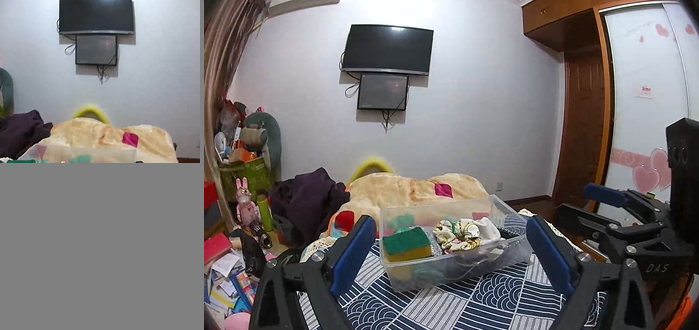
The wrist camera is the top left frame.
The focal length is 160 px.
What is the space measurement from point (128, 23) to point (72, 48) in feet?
2.014

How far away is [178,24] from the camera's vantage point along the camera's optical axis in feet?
4.970

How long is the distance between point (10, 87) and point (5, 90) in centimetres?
6.3

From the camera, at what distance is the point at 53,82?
5.549 feet

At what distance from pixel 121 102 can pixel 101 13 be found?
2.928ft

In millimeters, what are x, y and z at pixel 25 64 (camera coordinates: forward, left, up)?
(1714, 816, 215)

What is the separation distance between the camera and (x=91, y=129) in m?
0.848

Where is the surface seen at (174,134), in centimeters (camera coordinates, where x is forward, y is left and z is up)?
(157.3, -81.8, -51.1)

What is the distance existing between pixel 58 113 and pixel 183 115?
53.44 inches

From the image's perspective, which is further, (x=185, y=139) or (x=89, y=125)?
(x=185, y=139)

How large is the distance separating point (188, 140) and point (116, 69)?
3.608 ft

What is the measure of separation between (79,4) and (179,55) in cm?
109.7

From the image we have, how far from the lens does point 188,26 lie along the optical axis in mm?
1502

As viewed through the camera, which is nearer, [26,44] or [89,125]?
[89,125]

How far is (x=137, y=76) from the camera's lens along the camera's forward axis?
159.6cm

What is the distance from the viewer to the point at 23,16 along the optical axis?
1688 millimetres

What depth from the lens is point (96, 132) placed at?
0.826 metres

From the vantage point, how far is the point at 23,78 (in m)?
1.726

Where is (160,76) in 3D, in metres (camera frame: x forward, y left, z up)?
(1.567, -0.607, 0.073)

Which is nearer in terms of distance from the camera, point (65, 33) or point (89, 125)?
point (89, 125)

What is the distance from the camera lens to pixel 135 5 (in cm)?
155.6
